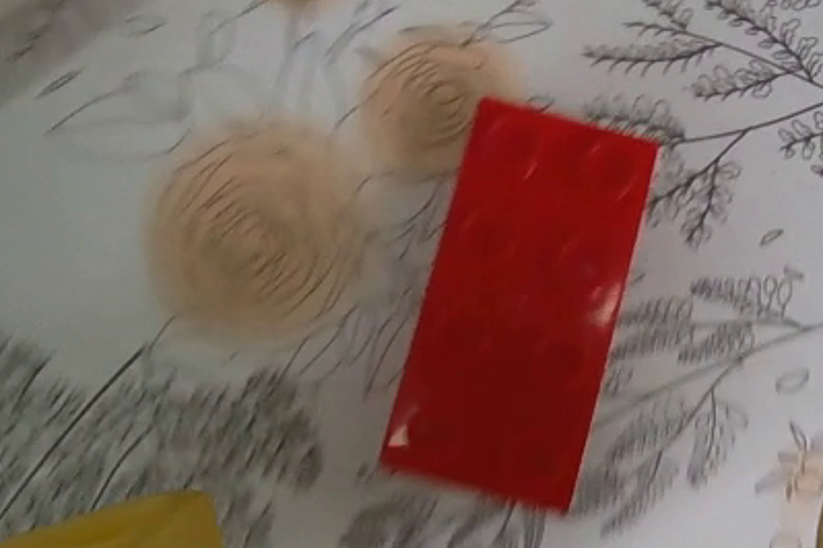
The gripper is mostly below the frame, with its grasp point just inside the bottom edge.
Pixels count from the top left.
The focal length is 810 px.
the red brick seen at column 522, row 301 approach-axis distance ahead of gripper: 4.3 centimeters
